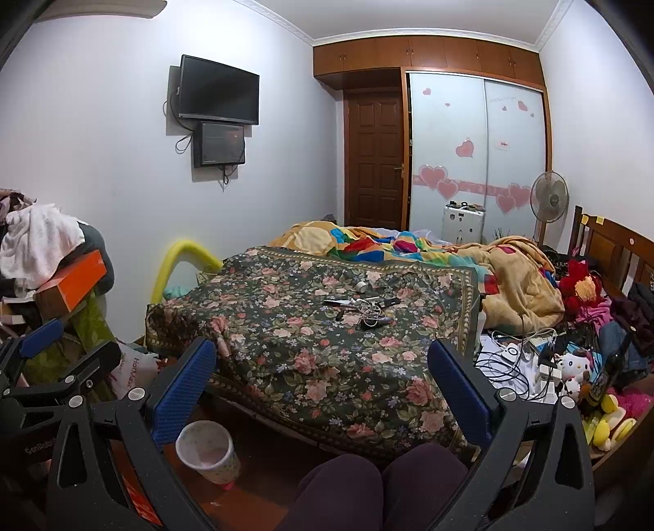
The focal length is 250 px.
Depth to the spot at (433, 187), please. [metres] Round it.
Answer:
2.2 metres
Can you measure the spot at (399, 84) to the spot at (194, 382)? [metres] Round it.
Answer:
3.3 metres
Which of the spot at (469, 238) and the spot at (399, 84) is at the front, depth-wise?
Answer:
the spot at (469, 238)
